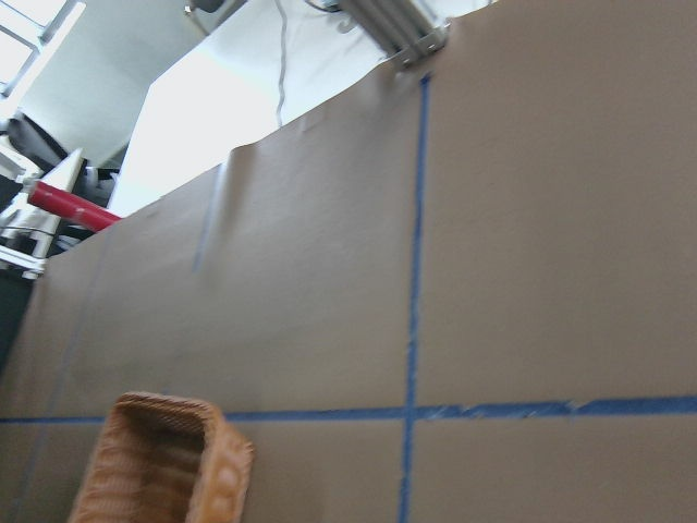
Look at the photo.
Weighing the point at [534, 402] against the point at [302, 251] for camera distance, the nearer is the point at [534, 402].
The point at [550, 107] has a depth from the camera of 42.1 centimetres.
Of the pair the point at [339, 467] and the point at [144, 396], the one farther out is the point at [144, 396].
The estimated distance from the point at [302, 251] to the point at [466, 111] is 23.4 centimetres.
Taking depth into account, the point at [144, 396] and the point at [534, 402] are 42.5 centimetres apart.
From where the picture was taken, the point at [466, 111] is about 48.4 centimetres away.
